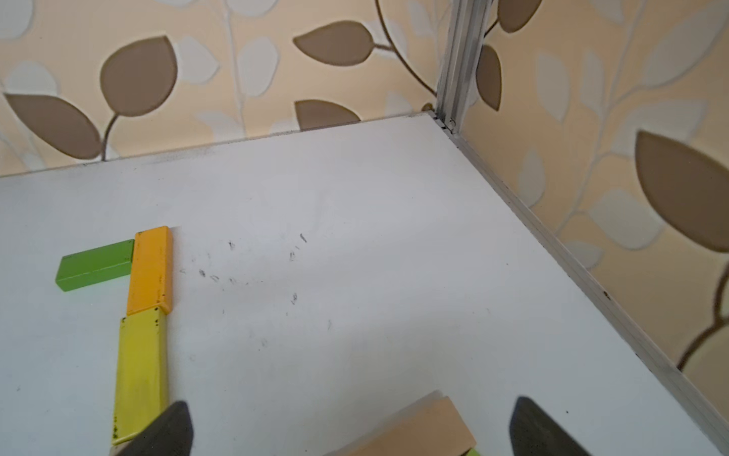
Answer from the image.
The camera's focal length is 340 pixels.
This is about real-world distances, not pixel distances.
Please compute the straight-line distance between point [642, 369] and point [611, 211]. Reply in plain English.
Roughly 140 mm in a straight line.
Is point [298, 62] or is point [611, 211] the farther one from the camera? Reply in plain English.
Point [298, 62] is farther.
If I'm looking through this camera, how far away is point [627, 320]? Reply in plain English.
Looks like 322 mm.
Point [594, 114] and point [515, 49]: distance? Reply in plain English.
About 138 mm.
